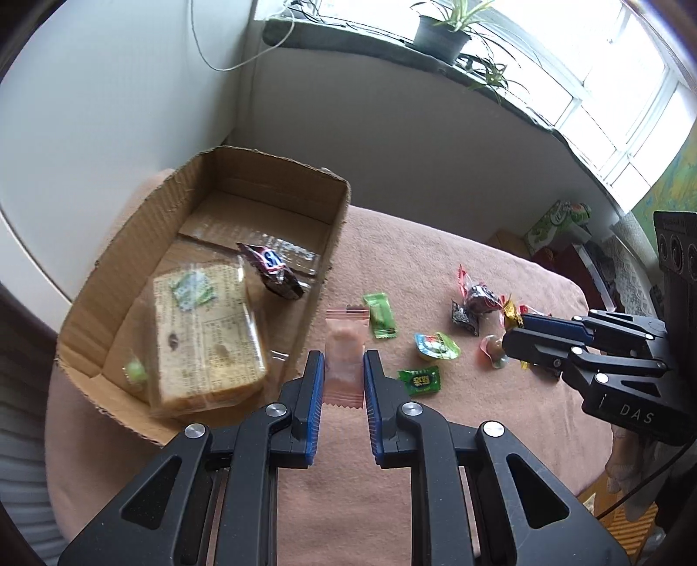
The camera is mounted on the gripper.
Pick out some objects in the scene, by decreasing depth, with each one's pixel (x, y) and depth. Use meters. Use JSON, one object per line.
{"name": "cardboard box", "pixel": [503, 240], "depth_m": 0.870}
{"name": "cardboard box", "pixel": [224, 196], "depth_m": 0.273}
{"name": "black candy wrapper", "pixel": [461, 317], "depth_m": 0.269}
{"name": "dark purple candy wrapper", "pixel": [479, 300], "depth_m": 0.269}
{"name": "green candy", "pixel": [382, 321], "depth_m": 0.246}
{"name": "green candy", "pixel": [427, 380], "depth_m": 0.225}
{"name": "black candy wrapper", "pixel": [275, 274], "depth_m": 0.175}
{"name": "packaged bread", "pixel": [210, 351], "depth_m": 0.157}
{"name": "green candy", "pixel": [135, 372], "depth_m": 0.151}

